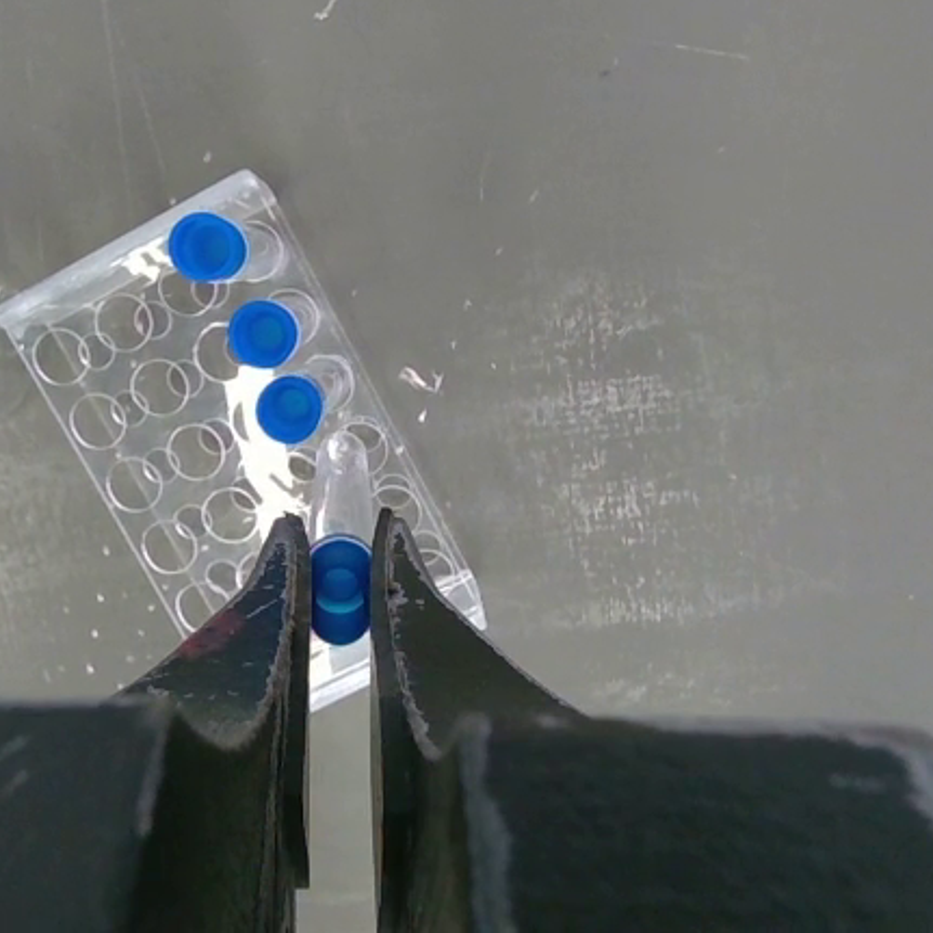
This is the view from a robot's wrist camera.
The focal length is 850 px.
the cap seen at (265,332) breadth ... 13 millimeters
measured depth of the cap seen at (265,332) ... 158 millimeters
